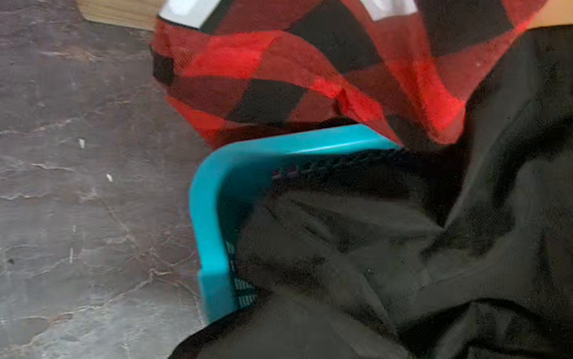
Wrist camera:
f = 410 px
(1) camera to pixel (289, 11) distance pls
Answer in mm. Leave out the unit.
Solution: 191
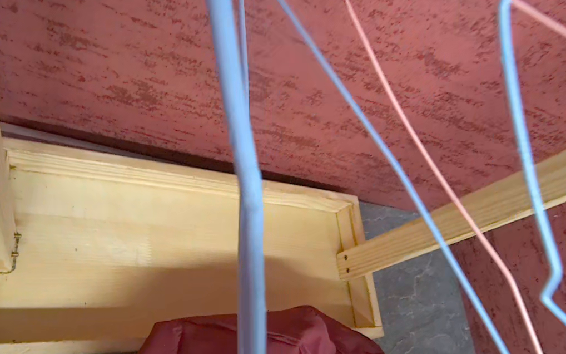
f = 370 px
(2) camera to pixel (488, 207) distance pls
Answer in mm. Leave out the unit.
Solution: 471
